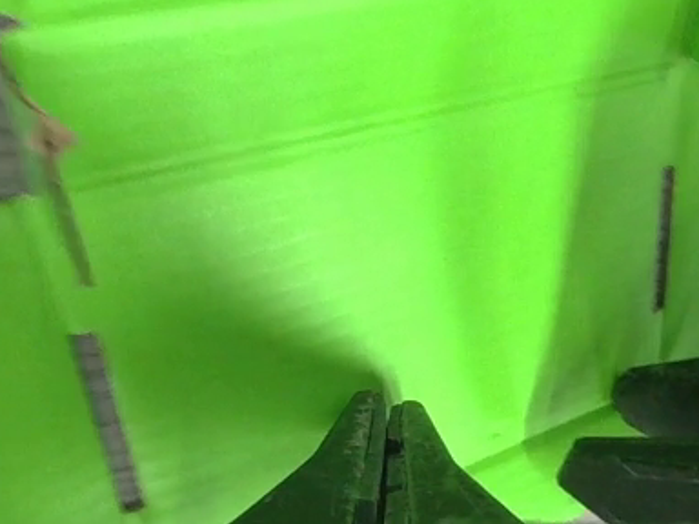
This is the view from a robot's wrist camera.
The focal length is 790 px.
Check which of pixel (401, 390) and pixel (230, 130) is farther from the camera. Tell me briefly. Of the two, pixel (401, 390) and pixel (230, 130), the farther is pixel (401, 390).
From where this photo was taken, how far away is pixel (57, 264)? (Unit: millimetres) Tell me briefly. From the lens, pixel (57, 264) is about 117 millimeters away.
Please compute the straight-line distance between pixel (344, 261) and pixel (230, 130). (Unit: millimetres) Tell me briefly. The segment joining pixel (344, 261) and pixel (230, 130) has a length of 31 millimeters.
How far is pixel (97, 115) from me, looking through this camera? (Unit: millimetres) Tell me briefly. From where the picture was taken, pixel (97, 115) is about 113 millimeters away.
